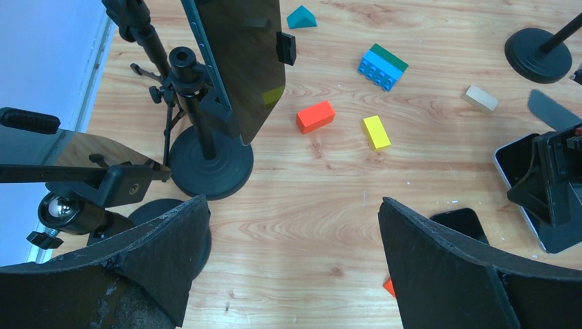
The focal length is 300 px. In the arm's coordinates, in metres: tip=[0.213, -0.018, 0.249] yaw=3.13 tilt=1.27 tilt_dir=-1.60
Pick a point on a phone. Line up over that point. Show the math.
Phone: pixel (459, 219)
Spot straight below the gripper: (281, 252)
Offset right in the picture ≈ 0.241 m
Offset up in the picture ≈ 0.047 m
Picture right, in the arm's axes = (cos(yaw), sin(yaw)) = (cos(3.13), sin(3.13)) = (-1.000, 0.012)
Picture up, in the arm's axes = (-sin(yaw), cos(yaw)) = (-0.012, -1.000)
Move = offset right × picture right + offset up × picture up = 0.241 × (-1.000, 0.012) + 0.047 × (-0.012, -1.000) = (-0.242, -0.044) m
Target = tip + move = (0.213, -0.018) + (-0.242, -0.044) = (-0.029, -0.062) m
Length of the move = √((-0.242)² + (-0.044)²) = 0.246 m
Lined up before the move (within 0.02 m)? 0.246 ≥ 0.02, so no
